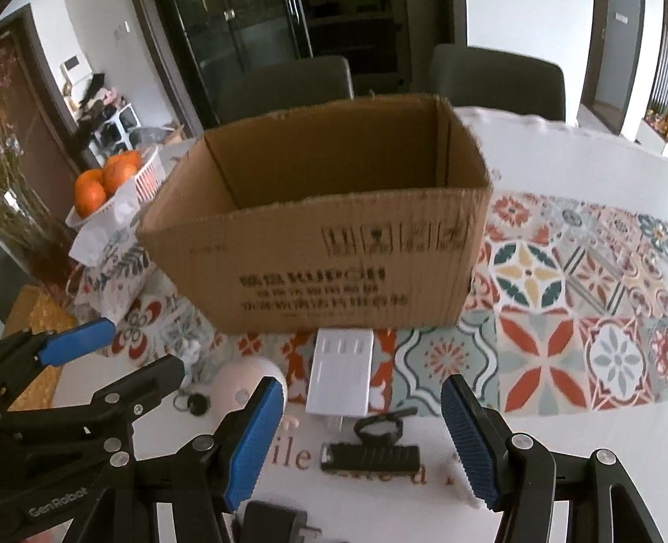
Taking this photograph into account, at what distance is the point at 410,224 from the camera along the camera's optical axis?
0.525ft

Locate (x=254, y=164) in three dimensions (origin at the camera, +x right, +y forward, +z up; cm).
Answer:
(-8.3, 29.9, 11.1)

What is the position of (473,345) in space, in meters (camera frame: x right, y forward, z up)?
(0.120, 0.241, -0.063)

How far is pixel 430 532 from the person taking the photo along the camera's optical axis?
0.155 m

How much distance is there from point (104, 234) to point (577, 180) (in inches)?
27.56

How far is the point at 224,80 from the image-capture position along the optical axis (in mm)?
1425

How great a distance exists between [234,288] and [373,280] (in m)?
0.104

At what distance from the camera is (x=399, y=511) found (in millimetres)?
171

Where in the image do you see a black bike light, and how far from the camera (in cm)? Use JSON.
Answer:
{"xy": [369, 456], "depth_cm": 18.1}

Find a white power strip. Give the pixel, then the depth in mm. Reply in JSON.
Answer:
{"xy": [340, 371], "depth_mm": 236}

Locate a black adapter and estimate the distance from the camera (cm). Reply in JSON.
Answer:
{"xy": [270, 531], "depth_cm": 15.6}

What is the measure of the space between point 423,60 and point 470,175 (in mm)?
1543

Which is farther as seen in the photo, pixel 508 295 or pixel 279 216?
pixel 508 295

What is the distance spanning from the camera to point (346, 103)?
0.801 ft

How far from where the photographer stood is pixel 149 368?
11.8 centimetres

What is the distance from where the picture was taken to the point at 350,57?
258.8cm

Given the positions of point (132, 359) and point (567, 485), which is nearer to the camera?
point (567, 485)

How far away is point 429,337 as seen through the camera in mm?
256

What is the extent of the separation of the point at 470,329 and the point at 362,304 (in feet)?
0.345

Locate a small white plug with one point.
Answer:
(465, 492)

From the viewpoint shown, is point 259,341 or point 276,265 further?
point 259,341
